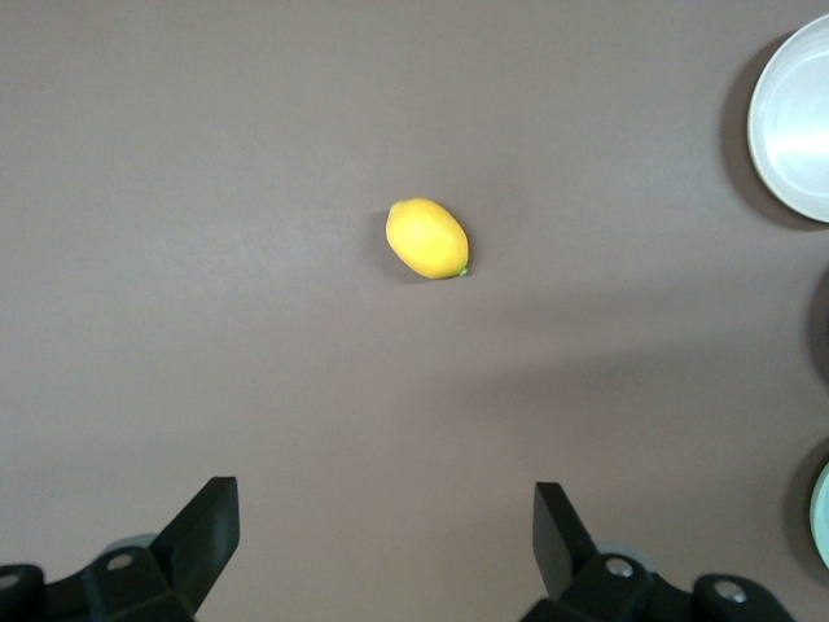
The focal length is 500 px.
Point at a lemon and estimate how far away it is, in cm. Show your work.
Location: (424, 233)
Opposite edges: (387, 237), (466, 237)
Size in the image = 466 − 387 = 79 px
Physical size ≈ 7.3 cm
Distance from the camera = focal length × physical size / size in the image = 500 × 7.3 / 79 = 46.2 cm
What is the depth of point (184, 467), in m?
0.53
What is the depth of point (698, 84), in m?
0.49
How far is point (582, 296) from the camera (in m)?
0.51
